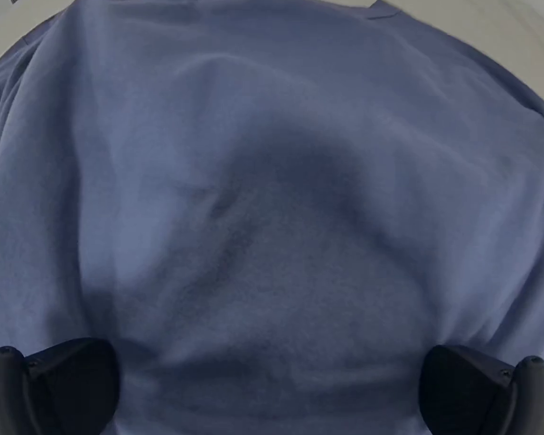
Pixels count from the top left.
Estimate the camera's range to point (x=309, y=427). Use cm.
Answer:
7.7 centimetres
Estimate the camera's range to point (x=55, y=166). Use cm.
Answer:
9.2 centimetres
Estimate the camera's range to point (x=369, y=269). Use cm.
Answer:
9.1 centimetres
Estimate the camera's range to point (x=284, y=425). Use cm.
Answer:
7.8 centimetres
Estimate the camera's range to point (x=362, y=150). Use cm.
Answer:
9.7 centimetres
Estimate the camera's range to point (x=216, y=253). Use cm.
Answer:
9.0 centimetres
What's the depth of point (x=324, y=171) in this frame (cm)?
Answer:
9.7 centimetres
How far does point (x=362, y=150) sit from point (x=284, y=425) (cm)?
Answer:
10.7 centimetres
